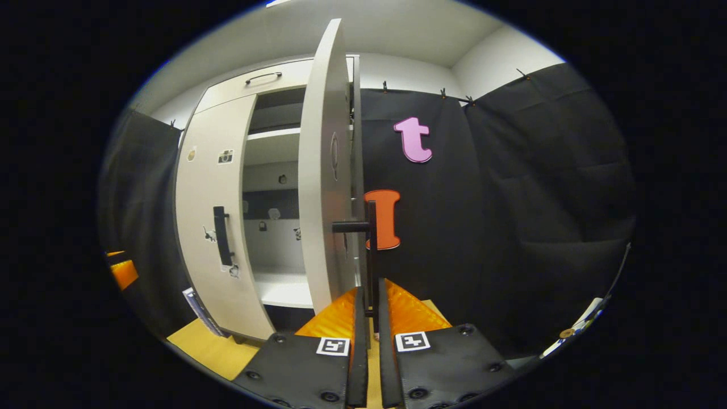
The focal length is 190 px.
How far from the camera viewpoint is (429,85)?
0.847m

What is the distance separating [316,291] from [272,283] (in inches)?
9.59

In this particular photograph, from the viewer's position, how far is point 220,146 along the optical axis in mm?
189

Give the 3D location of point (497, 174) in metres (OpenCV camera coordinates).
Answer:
(0.424, -0.126, 0.461)

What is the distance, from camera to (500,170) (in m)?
0.448

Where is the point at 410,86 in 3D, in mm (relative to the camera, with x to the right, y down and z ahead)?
(278, -847, 840)

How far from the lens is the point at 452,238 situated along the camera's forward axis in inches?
20.76

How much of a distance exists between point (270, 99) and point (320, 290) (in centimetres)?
32.8

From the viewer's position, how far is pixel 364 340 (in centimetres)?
6.4

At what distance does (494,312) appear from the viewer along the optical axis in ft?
1.350

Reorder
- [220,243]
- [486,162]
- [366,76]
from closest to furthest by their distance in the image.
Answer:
[220,243] < [486,162] < [366,76]

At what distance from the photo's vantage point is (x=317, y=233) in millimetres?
110

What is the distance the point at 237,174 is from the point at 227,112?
0.136 metres

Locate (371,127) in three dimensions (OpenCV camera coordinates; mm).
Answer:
(19, -291, 521)

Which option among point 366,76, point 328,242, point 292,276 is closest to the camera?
point 328,242

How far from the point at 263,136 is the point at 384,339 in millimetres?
284

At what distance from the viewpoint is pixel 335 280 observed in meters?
0.125

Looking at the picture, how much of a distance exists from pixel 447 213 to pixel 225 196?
1.838ft

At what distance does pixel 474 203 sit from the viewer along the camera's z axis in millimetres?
526

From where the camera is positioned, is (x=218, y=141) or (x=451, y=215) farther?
(x=451, y=215)

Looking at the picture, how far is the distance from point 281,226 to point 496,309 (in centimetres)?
73.7

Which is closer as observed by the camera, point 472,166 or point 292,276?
point 292,276

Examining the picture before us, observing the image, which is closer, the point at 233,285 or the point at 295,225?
the point at 233,285
